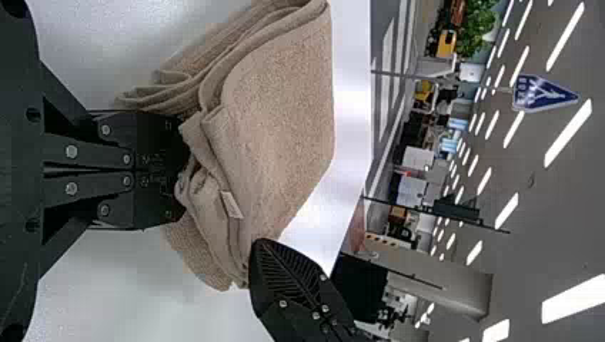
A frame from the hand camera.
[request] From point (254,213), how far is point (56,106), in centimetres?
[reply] 14
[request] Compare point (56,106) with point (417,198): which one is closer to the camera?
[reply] point (56,106)
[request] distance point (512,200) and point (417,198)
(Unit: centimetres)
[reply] 324
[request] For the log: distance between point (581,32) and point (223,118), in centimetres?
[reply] 691
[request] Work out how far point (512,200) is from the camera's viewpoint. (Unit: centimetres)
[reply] 621
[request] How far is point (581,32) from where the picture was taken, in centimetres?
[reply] 492
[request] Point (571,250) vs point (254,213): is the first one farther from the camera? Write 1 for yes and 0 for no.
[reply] 1
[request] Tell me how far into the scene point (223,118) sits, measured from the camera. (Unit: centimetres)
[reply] 17
